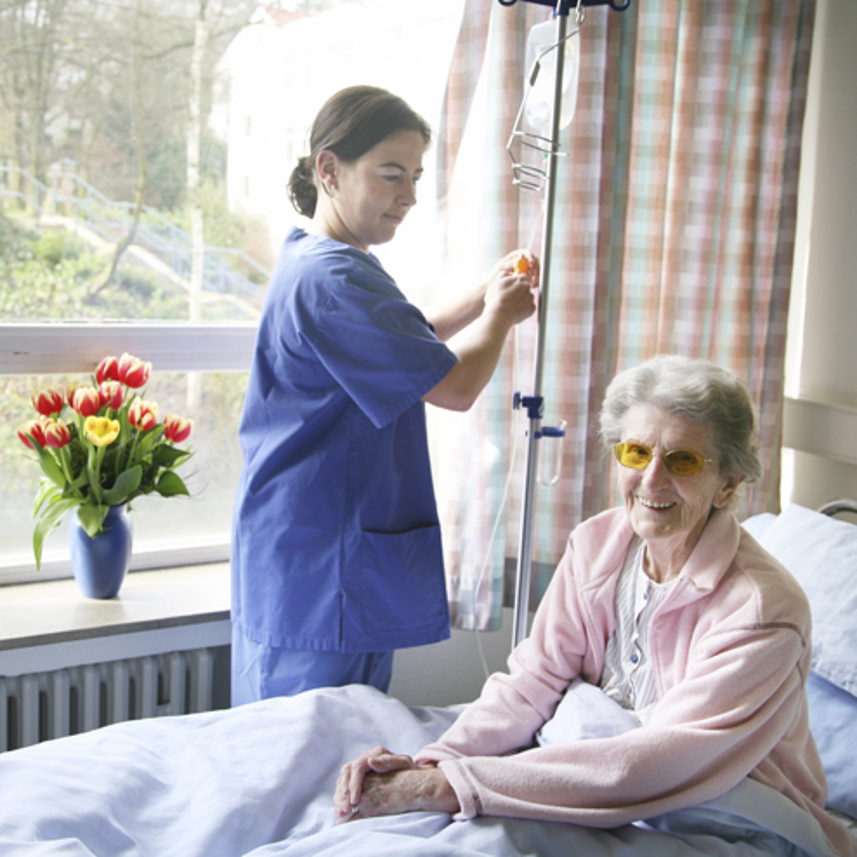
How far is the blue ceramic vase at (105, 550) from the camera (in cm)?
221.7
